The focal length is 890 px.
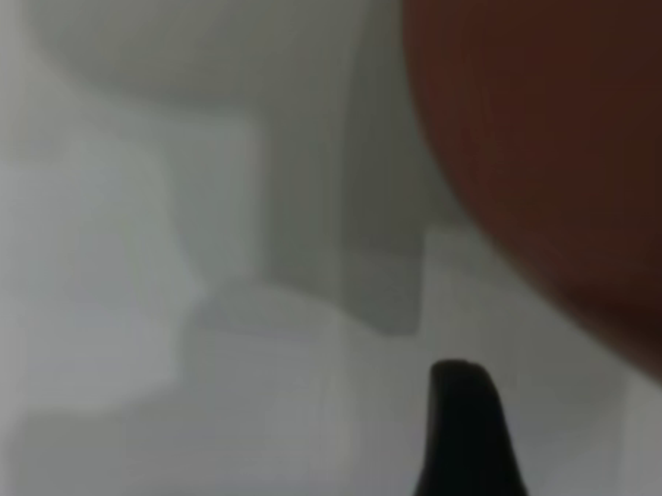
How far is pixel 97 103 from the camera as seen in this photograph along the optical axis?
0.469 ft

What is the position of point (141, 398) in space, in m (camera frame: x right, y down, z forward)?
(-0.033, 0.026, 0.158)

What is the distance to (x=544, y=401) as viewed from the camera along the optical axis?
167 mm

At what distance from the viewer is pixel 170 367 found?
0.516ft

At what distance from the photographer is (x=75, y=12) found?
0.455ft

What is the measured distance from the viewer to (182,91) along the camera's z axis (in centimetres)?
14.4

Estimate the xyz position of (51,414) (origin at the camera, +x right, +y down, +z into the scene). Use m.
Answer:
(-0.049, 0.029, 0.158)

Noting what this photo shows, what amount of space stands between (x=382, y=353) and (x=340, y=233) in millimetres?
24

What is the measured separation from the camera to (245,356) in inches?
6.23

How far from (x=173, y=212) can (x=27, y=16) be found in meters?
0.038

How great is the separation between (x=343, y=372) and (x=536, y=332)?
1.41 inches

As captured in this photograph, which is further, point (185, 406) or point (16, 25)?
point (185, 406)

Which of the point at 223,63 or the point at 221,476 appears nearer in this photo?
the point at 223,63

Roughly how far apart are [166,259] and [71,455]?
0.040 meters

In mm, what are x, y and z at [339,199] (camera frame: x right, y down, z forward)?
(1, -8, 152)

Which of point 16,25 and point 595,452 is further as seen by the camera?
point 595,452

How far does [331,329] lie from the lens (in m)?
0.159

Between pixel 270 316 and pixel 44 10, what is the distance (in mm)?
62

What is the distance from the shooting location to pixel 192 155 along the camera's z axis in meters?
0.147

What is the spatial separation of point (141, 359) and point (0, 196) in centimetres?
3.6

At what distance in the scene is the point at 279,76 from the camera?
0.476 ft
